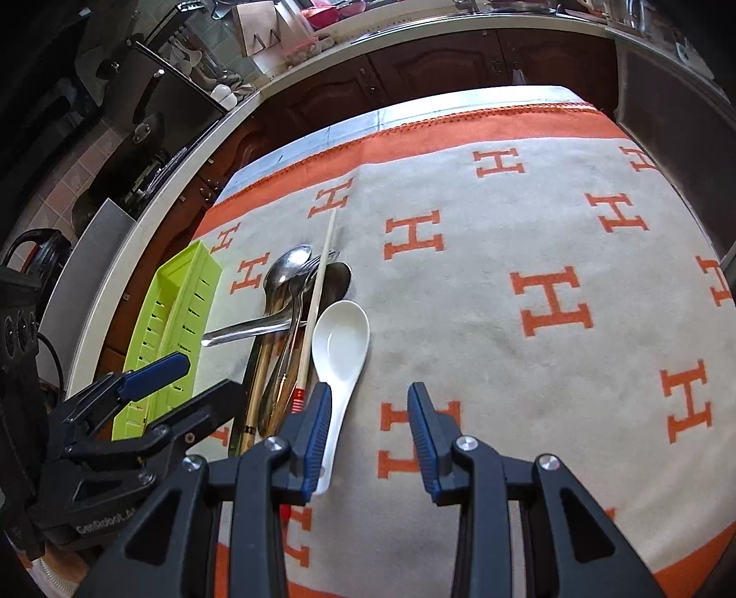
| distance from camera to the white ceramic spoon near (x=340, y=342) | 7 inches |
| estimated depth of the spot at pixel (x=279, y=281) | 9 inches |
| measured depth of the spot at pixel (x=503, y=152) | 8 inches |
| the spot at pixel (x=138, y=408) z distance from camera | 9 inches |
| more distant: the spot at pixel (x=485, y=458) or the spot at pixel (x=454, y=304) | the spot at pixel (x=454, y=304) |
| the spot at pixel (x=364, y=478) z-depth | 5 inches |
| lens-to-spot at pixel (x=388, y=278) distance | 8 inches |
